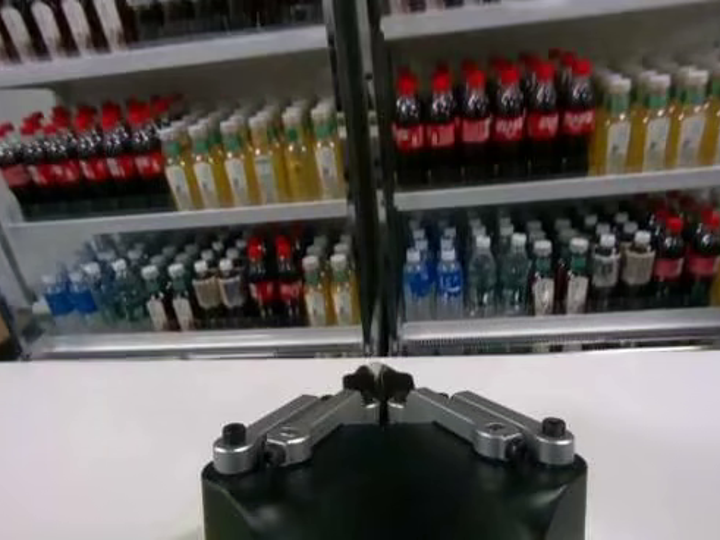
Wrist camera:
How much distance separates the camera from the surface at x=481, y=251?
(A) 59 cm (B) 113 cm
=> (B) 113 cm
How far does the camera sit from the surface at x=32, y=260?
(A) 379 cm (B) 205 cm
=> (B) 205 cm
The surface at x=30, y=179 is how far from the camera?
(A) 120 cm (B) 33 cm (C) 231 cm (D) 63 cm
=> (A) 120 cm
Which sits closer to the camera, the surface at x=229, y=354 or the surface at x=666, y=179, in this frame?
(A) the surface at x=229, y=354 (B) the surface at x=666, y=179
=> (B) the surface at x=666, y=179
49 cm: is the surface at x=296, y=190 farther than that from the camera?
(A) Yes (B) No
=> (A) Yes
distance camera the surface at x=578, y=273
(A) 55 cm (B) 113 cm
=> (B) 113 cm
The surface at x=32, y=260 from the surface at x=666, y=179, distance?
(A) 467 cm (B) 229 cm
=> (B) 229 cm
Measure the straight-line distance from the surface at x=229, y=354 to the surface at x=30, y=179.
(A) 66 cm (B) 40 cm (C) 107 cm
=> (A) 66 cm
